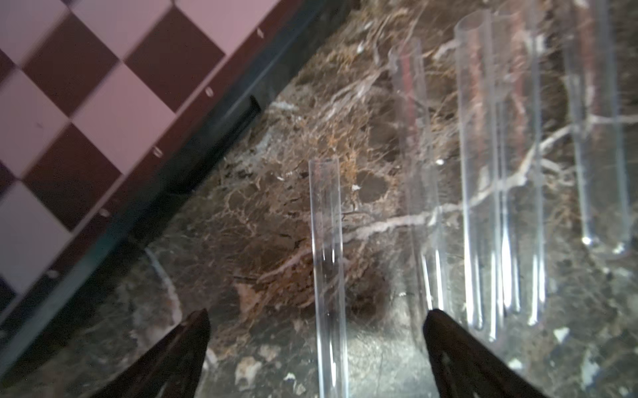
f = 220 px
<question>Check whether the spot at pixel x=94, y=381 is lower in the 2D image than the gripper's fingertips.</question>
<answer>yes</answer>
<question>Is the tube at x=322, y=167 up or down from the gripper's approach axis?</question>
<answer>up</answer>
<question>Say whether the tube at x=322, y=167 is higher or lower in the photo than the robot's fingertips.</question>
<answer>higher</answer>
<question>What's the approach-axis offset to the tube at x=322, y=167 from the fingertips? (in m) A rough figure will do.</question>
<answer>0.05</answer>
